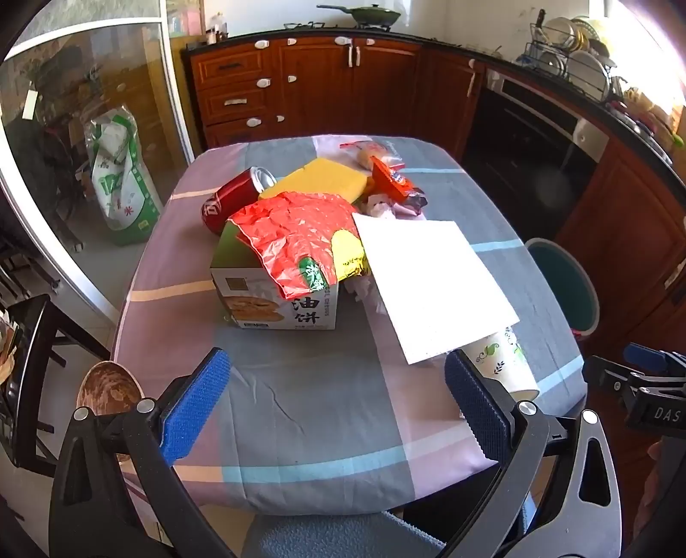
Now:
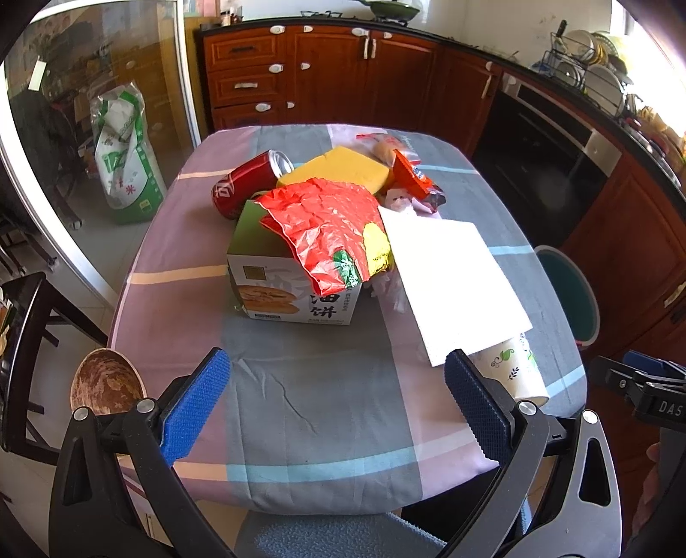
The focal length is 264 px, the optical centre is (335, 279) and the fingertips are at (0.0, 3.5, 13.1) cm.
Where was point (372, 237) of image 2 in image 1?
[341, 243]
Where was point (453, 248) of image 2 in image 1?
[434, 248]
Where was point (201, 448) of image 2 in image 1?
[198, 451]
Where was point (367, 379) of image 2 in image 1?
[353, 381]
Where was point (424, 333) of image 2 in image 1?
[398, 332]
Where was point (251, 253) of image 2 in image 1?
[232, 265]
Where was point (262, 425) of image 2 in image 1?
[254, 428]
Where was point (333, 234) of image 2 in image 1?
[299, 242]
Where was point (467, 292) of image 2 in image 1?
[445, 290]
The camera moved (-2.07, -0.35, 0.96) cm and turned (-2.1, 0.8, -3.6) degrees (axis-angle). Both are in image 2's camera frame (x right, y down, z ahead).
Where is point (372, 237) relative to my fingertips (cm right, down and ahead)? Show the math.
Same point in image 1: (341, 243)
Lens distortion: small
With the camera's turn undone = (341, 243) rotated by (2.1, -0.8, 3.6) degrees = (340, 233)
Shift in x = 340 - 372 = -32 px
Pixels from centre = 340 - 335 = 5 px
Depth = (focal length × move right - pixels from centre × move ahead) / shift = (264 × (-2.07) - 5 × 0.96) / (-32) = (-546.48 - 4.8) / (-32) = -551.28 / (-32) = 17.2 cm
Right of the camera = (x - centre x) × depth / focal length = (372 - 335) × 17.2 / 264 = 2.4 cm
Down from the camera = (y - centre y) × depth / focal length = (237 - 279) × 17.2 / 264 = -2.7 cm
Offset = (right, down, depth) - fingertips = (2.4, -2.7, 17.2) - (0.0, 3.5, 13.1) = (2.4, -6.2, 4.1) cm
Is that point where the fingertips would close? no
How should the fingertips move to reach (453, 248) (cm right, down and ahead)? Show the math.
Same point in image 1: (434, 248)
Lens distortion: too large to triangulate
Depth ≈ 22.7 cm
Right of the camera ≈ 11.0 cm
Down from the camera ≈ -2.8 cm
Offset = (right, down, depth) - fingertips = (11.0, -2.8, 22.7) - (0.0, 3.5, 13.1) = (11.0, -6.3, 9.6) cm
Is that point where the fingertips would close? no
